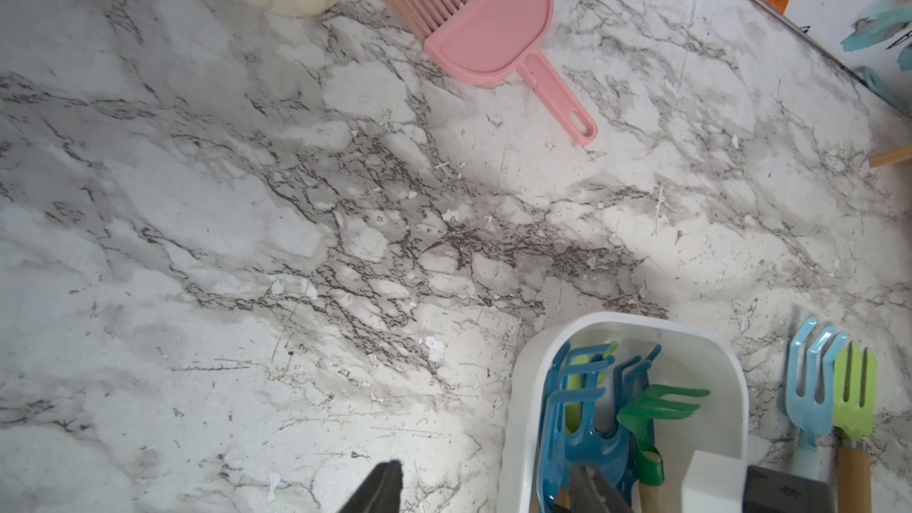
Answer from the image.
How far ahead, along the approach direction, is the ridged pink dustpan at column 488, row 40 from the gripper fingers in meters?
0.239
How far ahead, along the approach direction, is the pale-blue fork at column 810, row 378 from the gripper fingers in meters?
0.202
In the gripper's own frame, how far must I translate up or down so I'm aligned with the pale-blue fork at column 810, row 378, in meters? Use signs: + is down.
+0.141
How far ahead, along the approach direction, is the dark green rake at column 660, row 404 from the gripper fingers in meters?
0.115
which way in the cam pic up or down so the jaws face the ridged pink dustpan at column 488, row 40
up
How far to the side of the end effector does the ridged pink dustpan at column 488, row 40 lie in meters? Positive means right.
+0.004
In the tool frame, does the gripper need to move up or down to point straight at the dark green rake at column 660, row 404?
down
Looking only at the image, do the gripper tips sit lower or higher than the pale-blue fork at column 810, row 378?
lower
